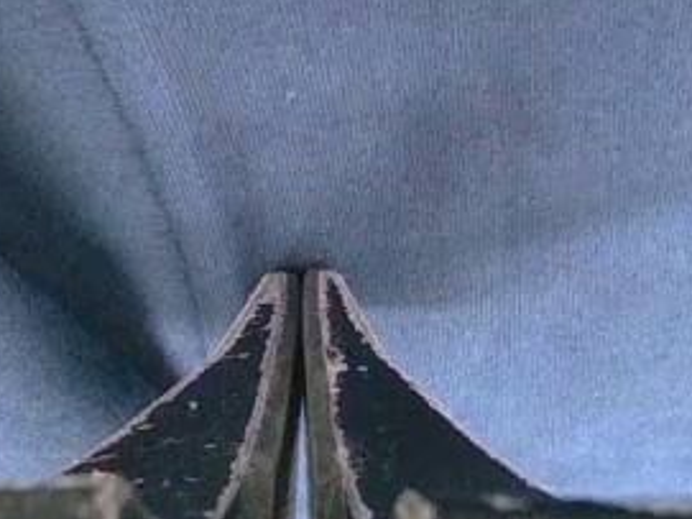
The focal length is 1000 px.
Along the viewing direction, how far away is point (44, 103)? roughly 121 mm
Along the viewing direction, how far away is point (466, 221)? roughly 138 mm
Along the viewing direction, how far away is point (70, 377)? roughly 140 mm
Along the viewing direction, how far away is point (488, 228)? roughly 140 mm
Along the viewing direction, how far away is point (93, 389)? roughly 143 mm
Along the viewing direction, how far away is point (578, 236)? roughly 142 mm
